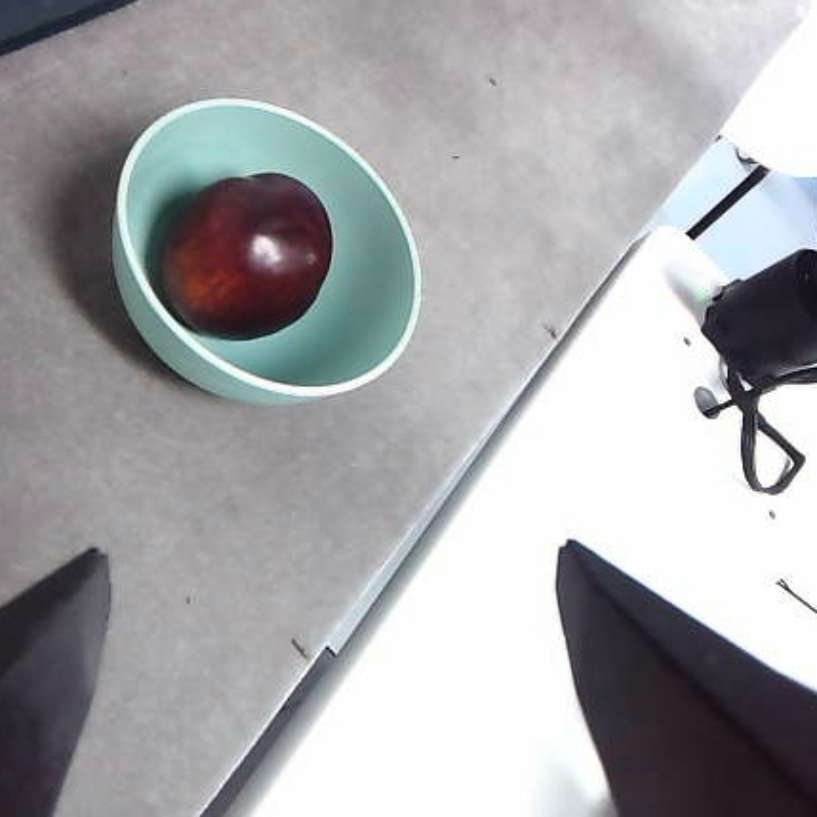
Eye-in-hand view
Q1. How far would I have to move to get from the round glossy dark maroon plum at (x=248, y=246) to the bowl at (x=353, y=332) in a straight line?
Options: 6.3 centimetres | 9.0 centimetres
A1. 6.3 centimetres

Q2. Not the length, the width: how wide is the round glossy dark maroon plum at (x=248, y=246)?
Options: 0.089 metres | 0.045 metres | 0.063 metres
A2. 0.063 metres

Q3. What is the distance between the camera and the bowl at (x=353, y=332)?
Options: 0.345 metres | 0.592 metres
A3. 0.345 metres

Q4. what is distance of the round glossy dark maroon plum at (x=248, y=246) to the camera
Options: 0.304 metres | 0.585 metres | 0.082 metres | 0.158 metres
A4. 0.304 metres

